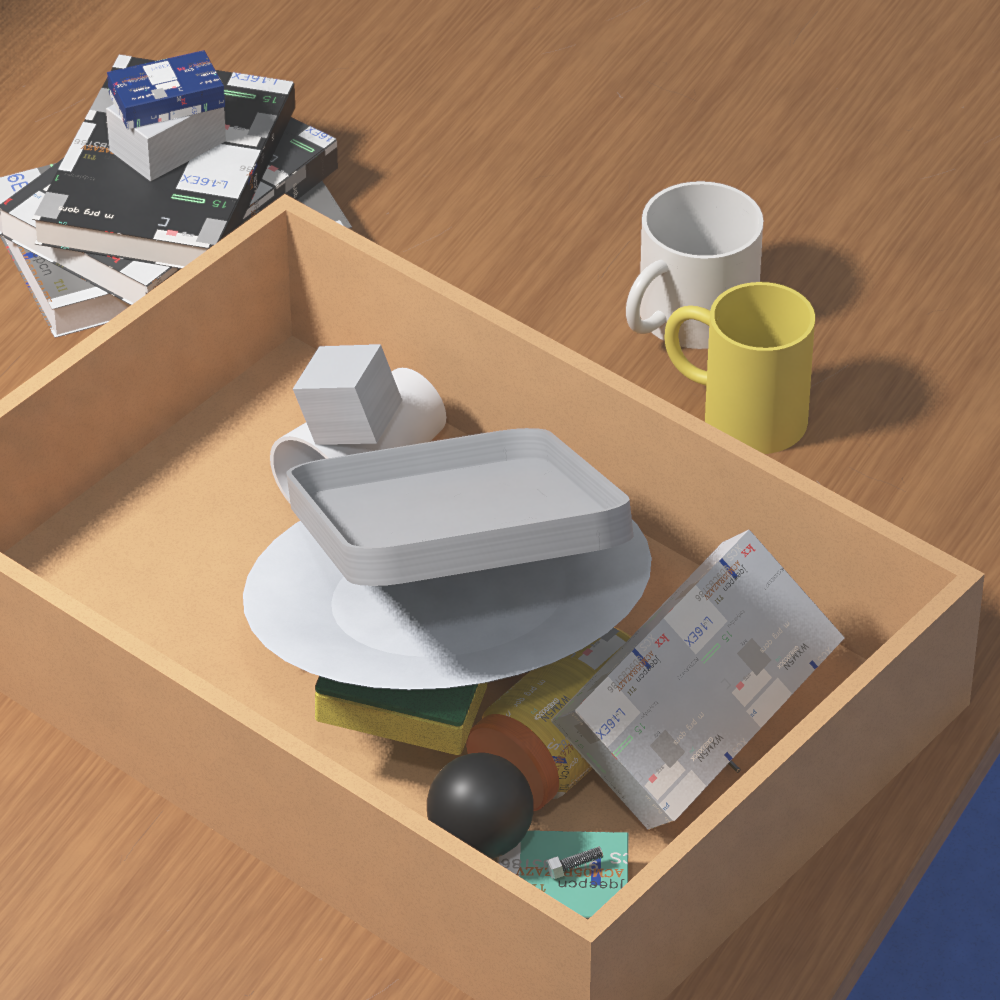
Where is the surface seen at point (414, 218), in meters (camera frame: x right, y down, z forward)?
(-0.064, -0.211, 3.028)

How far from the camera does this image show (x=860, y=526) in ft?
8.58

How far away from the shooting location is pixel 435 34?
3.19 metres

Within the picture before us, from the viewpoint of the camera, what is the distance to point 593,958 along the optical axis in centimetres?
236.8

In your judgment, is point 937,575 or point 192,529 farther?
point 192,529

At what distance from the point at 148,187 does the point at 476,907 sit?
73.4cm

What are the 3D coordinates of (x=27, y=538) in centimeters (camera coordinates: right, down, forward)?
(-32.4, 2.6, 277.2)

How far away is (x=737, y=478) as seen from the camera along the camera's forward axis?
8.771ft

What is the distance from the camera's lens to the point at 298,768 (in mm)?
2468

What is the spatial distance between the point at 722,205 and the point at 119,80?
1.460ft

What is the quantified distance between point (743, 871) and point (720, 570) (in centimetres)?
20.5

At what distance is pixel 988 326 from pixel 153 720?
29.10 inches

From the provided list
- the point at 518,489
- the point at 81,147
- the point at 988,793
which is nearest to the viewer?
the point at 518,489

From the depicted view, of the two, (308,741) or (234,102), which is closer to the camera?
(308,741)

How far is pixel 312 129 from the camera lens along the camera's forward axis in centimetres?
301.7

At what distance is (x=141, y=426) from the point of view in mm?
2825

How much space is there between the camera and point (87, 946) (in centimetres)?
251.0
